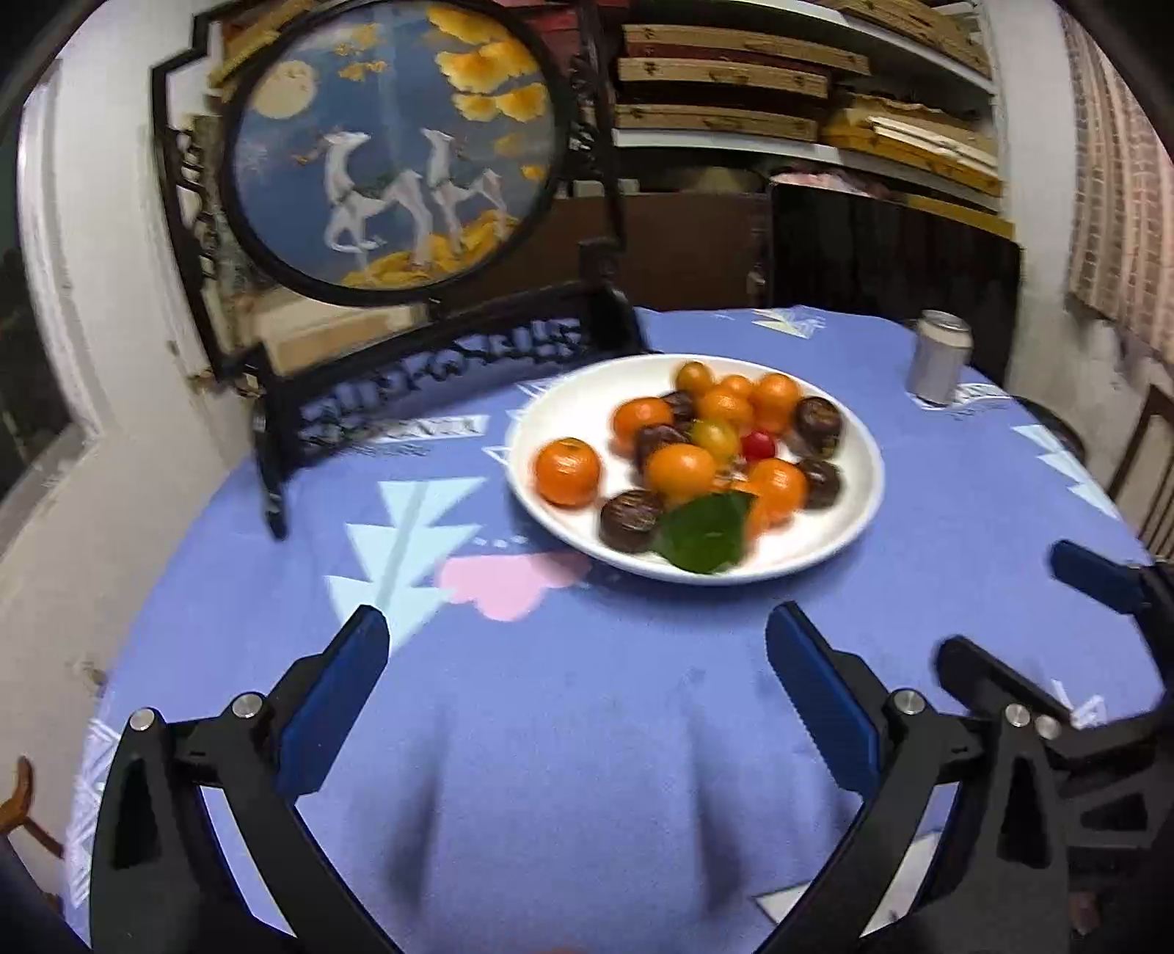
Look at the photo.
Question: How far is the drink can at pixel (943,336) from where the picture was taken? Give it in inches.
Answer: about 12.7 inches

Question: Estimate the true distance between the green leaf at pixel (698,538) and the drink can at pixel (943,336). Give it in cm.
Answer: about 37.3 centimeters

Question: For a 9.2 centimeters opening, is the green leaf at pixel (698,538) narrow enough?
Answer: yes

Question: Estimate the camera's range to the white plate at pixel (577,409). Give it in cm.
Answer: about 35.8 centimeters

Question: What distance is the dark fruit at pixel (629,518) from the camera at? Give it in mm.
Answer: about 241 millimeters

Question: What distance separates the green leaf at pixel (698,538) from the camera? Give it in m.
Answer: about 0.197 meters

